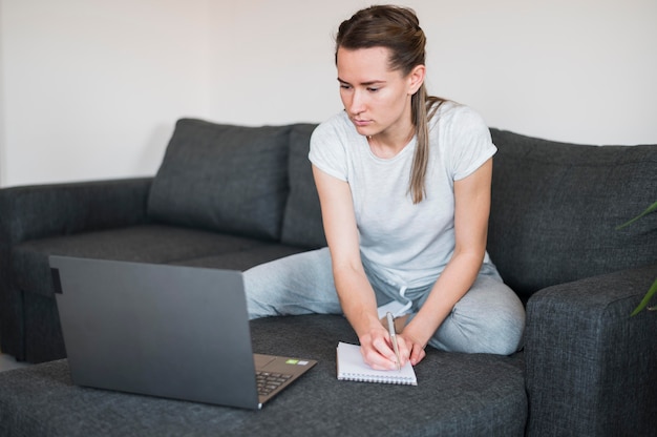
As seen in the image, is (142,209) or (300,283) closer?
(300,283)

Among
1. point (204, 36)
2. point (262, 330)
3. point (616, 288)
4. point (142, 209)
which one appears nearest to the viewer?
point (616, 288)

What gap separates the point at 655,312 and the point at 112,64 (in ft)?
9.11

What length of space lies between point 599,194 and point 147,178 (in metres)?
1.97

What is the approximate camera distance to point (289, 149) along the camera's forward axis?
298 cm

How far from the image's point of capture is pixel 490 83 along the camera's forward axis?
108 inches

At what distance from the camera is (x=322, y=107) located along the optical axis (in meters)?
3.39

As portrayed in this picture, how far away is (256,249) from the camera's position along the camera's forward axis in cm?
282

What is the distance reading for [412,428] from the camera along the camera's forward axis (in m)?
1.38

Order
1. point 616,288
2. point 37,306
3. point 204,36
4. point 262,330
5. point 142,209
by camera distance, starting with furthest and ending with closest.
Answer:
point 204,36 > point 142,209 > point 37,306 > point 262,330 > point 616,288

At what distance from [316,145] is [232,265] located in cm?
70

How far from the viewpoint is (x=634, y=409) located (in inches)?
64.6

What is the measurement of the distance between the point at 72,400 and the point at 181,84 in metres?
2.71

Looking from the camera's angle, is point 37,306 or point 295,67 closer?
point 37,306

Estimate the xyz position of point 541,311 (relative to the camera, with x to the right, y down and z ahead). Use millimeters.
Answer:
(410, 179, 1597)

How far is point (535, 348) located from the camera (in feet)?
5.30

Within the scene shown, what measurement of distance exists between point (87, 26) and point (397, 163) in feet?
7.19

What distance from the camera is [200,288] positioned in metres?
1.31

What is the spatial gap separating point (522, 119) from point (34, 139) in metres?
2.05

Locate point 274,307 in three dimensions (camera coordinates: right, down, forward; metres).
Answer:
(-0.13, 0.22, 2.07)

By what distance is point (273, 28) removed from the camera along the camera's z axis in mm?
3605

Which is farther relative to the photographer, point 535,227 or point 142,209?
point 142,209

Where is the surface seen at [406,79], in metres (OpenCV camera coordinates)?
(0.17, -0.31, 1.82)
